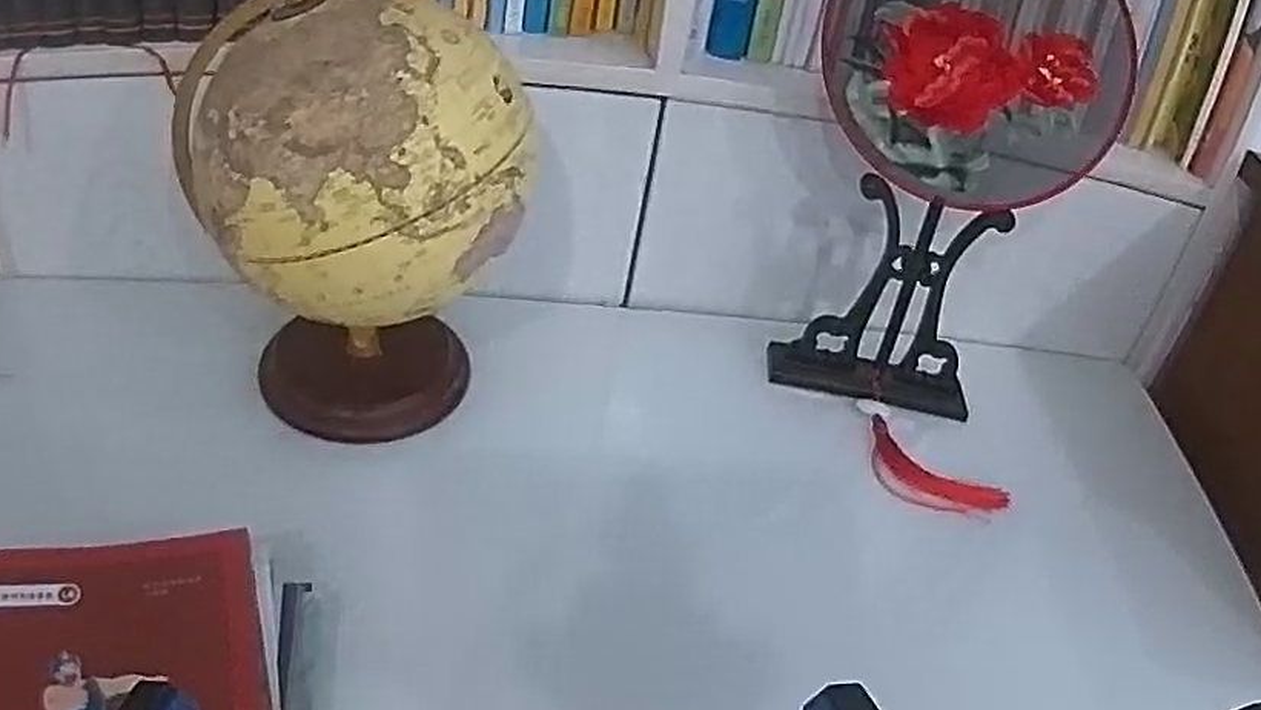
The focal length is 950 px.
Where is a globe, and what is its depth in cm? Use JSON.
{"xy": [373, 157], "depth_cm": 42.6}
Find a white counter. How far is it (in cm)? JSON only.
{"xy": [656, 649], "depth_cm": 49.0}
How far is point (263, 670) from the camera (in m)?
0.394
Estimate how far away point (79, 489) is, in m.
0.536
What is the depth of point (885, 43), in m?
0.494
